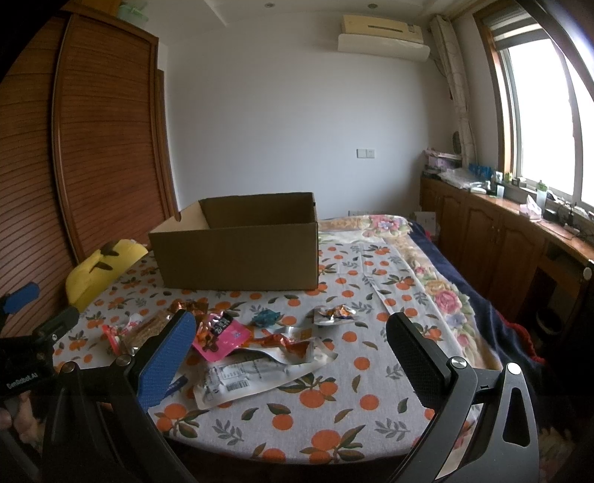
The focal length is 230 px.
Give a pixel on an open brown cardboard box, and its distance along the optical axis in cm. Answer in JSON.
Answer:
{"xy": [238, 252], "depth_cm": 36.4}

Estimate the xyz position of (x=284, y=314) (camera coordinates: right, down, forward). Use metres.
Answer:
(-0.019, 0.112, 0.340)

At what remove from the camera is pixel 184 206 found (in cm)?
227.7

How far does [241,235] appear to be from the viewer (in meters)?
0.349

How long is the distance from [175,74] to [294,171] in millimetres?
1714

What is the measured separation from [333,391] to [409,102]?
2.394 meters

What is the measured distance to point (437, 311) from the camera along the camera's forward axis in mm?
309

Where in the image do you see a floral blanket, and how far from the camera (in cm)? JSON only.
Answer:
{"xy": [439, 282], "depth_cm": 77.6}

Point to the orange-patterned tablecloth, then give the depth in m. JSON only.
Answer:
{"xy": [335, 409], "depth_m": 0.189}

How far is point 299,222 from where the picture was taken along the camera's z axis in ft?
1.890

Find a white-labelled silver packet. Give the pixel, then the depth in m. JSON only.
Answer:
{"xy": [245, 376], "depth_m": 0.220}

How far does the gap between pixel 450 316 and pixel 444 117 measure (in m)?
2.135

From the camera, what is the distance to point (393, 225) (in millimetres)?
1324

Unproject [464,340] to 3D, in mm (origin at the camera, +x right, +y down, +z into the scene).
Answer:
(508, 293, 507)

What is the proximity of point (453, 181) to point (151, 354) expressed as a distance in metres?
1.965

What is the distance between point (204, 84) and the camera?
1.761m

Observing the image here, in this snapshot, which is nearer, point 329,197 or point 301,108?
point 301,108

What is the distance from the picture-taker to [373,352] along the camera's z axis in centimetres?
25.8

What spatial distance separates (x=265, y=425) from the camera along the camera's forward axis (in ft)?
0.570

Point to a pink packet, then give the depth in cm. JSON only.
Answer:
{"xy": [223, 336], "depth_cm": 25.1}

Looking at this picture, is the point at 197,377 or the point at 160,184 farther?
the point at 160,184

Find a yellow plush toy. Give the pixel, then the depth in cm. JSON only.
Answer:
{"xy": [101, 269], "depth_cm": 57.2}
